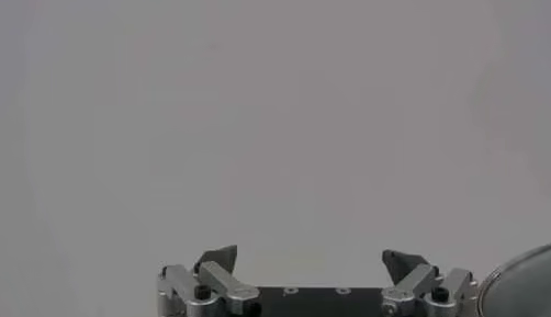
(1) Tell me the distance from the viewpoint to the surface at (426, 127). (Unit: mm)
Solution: 594 mm
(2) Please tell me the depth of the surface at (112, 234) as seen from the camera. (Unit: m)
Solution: 0.524 m
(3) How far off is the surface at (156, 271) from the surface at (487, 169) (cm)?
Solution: 55.9 cm
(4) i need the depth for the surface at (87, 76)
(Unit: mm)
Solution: 541 mm
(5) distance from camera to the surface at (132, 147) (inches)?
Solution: 21.2 in
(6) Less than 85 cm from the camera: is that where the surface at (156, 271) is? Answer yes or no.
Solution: yes
